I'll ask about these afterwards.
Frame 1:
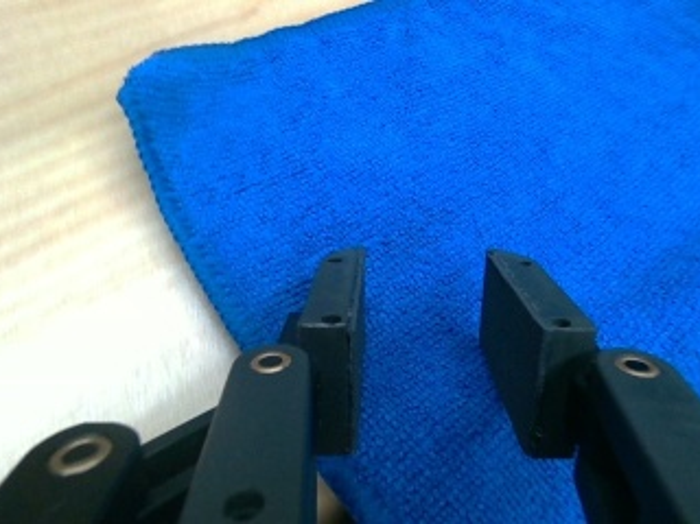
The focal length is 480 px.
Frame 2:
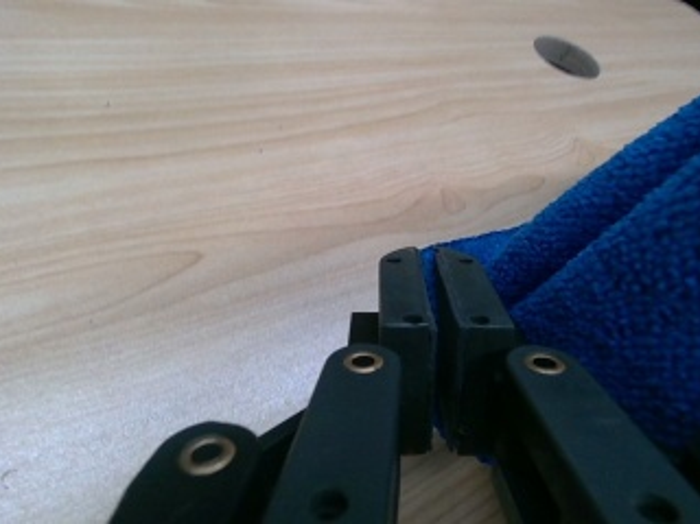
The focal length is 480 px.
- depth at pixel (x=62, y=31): 21 centimeters
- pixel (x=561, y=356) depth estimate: 7 centimeters
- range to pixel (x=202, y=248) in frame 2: 16 centimeters
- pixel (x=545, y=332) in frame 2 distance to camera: 10 centimeters
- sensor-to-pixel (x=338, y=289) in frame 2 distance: 16 centimeters
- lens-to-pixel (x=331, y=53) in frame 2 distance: 25 centimeters
